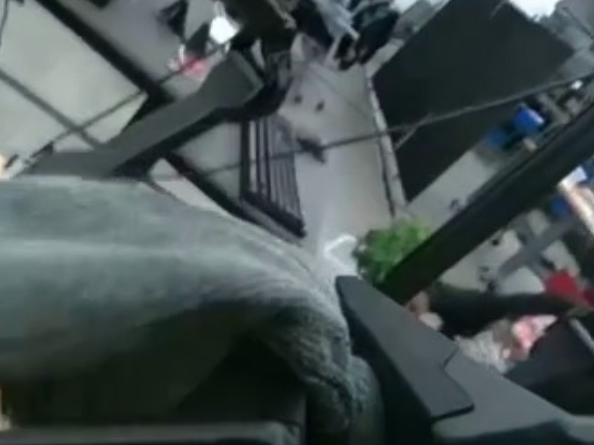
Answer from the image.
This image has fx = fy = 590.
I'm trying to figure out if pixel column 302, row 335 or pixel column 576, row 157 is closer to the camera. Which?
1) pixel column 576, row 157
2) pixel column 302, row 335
2)
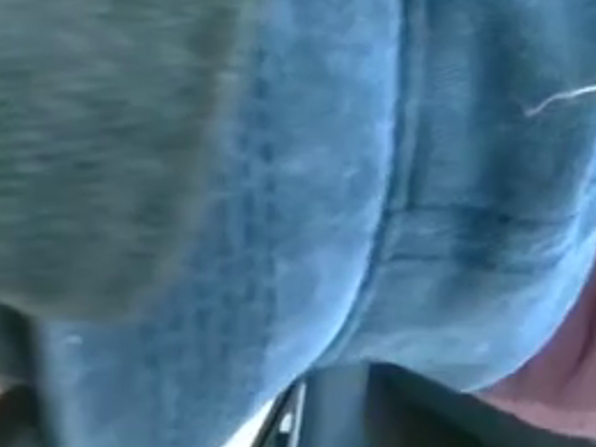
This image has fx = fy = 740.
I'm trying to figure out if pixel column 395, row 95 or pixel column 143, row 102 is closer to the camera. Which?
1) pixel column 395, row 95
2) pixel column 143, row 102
2)
